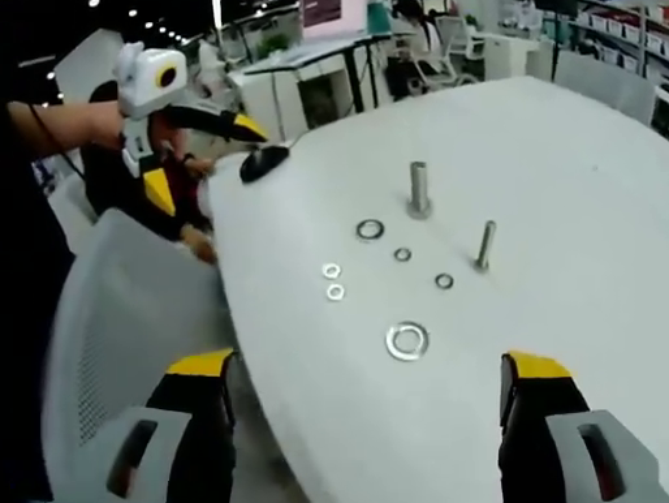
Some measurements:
The scene depth at point (169, 289) is 25.6cm.
The depth of point (329, 69) exceeds that of point (277, 237) by 139.9cm.
Weighing point (197, 44) against point (536, 246) for camera distance, the nearer is point (536, 246).
The segment joining point (536, 246) and point (277, 237) has a length of 30.8cm.
The photo places point (431, 451) at a depth of 15.1cm.
The scene depth at point (441, 183) is 35.0cm.
